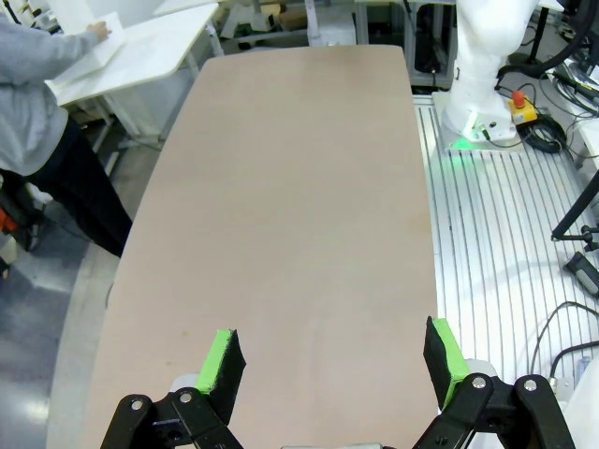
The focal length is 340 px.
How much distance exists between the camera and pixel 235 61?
3.108ft

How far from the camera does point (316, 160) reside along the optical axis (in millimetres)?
687

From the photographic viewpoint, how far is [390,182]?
0.63 metres

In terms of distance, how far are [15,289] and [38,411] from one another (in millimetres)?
904

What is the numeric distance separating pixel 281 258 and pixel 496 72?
0.68 meters

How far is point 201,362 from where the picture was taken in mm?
511

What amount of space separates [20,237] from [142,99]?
1249 millimetres

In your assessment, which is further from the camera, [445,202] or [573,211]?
[445,202]

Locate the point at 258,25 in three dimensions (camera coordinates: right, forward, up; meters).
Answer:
(-0.368, 2.595, 1.806)

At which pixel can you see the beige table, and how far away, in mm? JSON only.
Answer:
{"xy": [299, 207], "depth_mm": 635}

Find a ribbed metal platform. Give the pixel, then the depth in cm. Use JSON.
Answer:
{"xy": [496, 235], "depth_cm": 69.4}

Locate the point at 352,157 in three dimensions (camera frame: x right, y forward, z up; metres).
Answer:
(0.106, 0.679, 0.151)

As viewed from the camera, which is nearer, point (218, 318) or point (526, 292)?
point (218, 318)

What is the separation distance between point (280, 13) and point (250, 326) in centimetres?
284.0

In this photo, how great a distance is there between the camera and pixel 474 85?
716 millimetres

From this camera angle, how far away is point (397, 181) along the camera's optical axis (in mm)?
633

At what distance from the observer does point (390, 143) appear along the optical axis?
2.244 ft

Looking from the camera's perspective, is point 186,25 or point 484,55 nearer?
point 484,55

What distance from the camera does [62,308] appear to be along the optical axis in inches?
63.76
